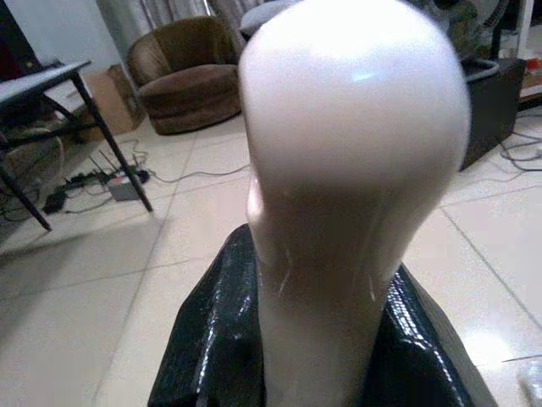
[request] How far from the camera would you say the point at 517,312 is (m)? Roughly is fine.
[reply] Depth: 0.74 meters.
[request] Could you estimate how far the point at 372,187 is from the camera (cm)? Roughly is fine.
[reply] About 5 centimeters.
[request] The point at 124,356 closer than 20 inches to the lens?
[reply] no
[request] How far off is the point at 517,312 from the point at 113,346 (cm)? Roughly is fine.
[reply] I get 98 centimeters.
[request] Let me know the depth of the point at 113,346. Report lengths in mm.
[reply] The camera is 910 millimeters from the point at 113,346.
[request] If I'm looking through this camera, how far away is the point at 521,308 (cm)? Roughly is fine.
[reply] The depth is 75 centimeters.
